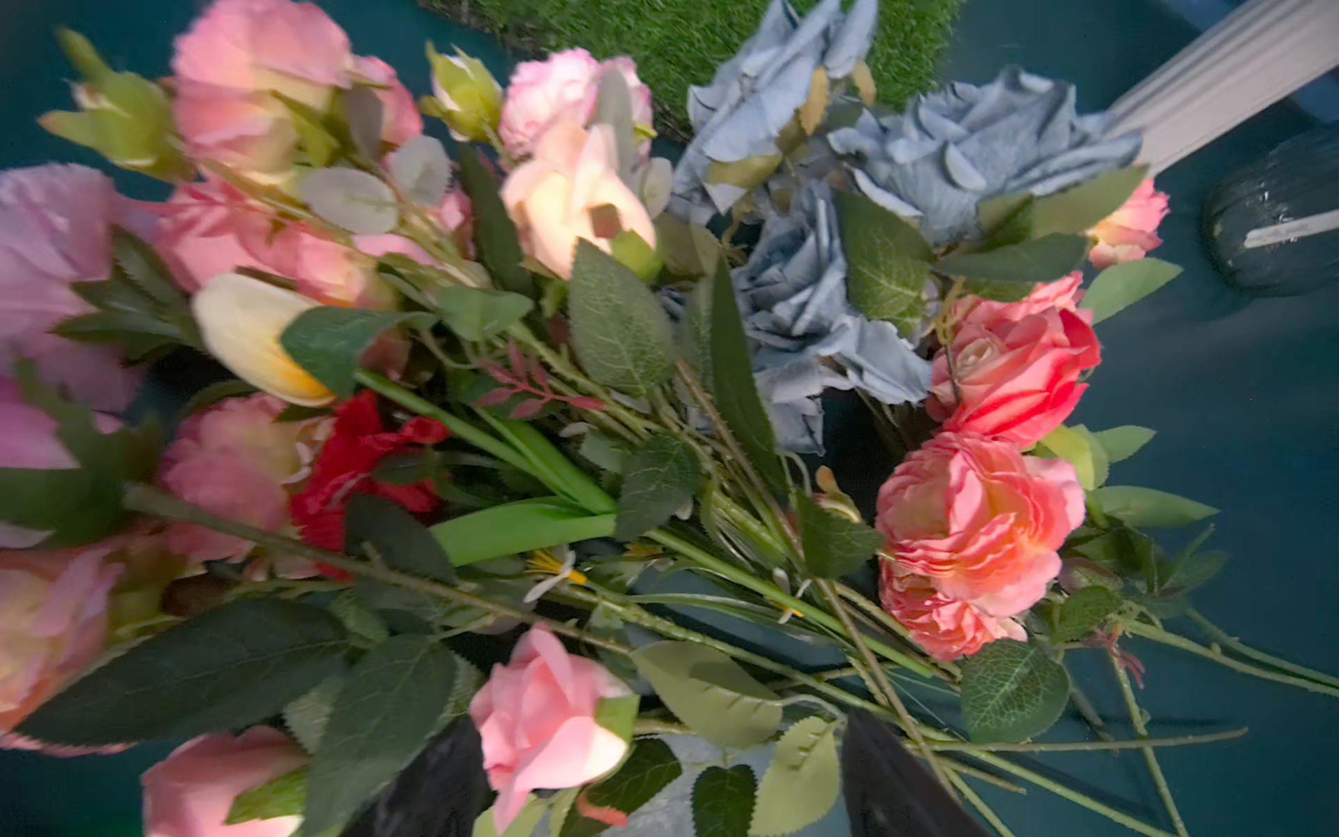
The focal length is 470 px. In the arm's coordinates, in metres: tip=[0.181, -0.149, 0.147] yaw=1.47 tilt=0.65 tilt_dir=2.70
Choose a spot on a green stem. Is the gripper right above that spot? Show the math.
Green stem: at (1211, 629)
Going straight down, the gripper lands at: (596, 616)
Gap right in the image ≈ 0.409 m
Gap up in the image ≈ -0.026 m
Image right, in the arm's axes = (cos(yaw), sin(yaw)) = (cos(1.47), sin(1.47)) = (0.101, 0.995)
Image up, in the arm's axes = (-sin(yaw), cos(yaw)) = (-0.995, 0.101)
Move = gap right · image right + gap up · image up = 0.409 · (0.101, 0.995) + (-0.026) · (-0.995, 0.101) = (0.067, 0.404) m
New position = tip + move = (0.181, -0.149) + (0.067, 0.404) = (0.248, 0.255) m
Length of the move = √(0.067² + 0.404²) = 0.410 m
Lined up (within 0.02 m)? 0.410 ≥ 0.02, so no
